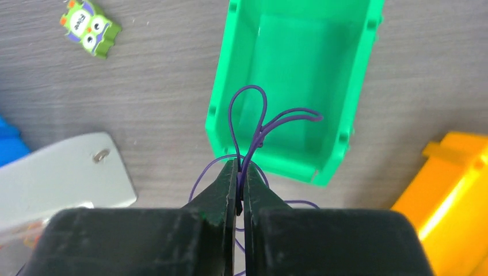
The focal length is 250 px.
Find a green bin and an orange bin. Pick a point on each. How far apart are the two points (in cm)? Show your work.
Green bin: at (357, 86), depth ≈ 19.5 cm
Orange bin: at (454, 195), depth ≈ 18.8 cm
Offset across the image ≈ 11.1 cm
Depth offset = 19.5 − 18.8 = 0.7 cm
Straight-line distance = √(offset across the image² + depth offset²) = √(11.1² + 0.7²) = 11.1 cm
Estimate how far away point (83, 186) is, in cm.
27.6
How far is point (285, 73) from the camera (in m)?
0.278
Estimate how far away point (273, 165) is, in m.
0.248
